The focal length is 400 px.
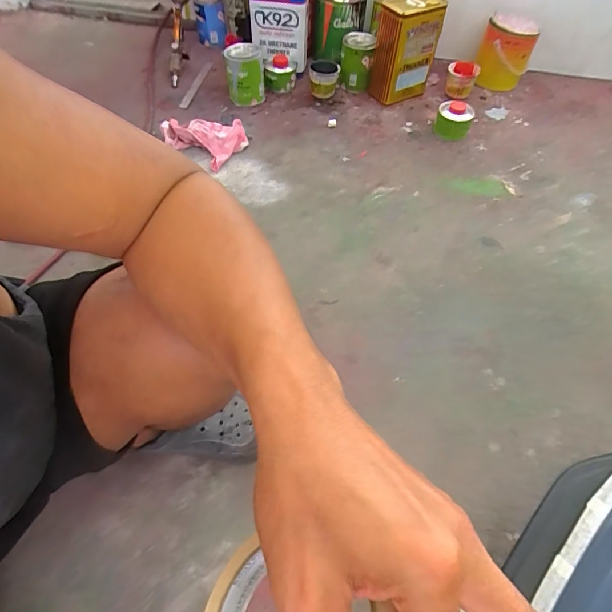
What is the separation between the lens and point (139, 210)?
0.26 meters

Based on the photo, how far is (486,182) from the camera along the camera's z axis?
40.43 inches

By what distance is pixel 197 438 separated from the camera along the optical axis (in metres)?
0.58

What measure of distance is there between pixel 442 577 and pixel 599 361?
80.3cm

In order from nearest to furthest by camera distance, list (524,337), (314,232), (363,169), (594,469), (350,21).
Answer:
(594,469)
(524,337)
(314,232)
(363,169)
(350,21)

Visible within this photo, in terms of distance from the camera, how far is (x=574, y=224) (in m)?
0.98

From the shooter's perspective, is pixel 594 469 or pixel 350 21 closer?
pixel 594 469

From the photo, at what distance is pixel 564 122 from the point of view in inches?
48.16

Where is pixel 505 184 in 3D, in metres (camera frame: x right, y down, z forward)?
(0.521, -0.318, 1.042)

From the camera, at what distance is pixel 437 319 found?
2.606 ft

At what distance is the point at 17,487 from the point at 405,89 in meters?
1.33

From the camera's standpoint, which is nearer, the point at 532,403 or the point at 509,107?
the point at 532,403

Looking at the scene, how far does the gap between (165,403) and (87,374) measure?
7.4cm

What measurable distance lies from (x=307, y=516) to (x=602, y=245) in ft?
3.50

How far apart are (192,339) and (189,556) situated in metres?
0.46

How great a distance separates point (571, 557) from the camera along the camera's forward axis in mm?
398

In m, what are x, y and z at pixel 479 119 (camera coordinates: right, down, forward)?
(0.530, -0.570, 1.220)

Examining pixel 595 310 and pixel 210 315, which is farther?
pixel 595 310

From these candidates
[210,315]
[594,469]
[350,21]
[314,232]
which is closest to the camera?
[210,315]

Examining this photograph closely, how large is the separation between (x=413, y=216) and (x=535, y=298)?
325 millimetres

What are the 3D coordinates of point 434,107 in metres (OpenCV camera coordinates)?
(0.409, -0.630, 1.267)

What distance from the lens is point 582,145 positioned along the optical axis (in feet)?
3.73

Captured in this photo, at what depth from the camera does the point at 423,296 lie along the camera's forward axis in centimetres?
82.1
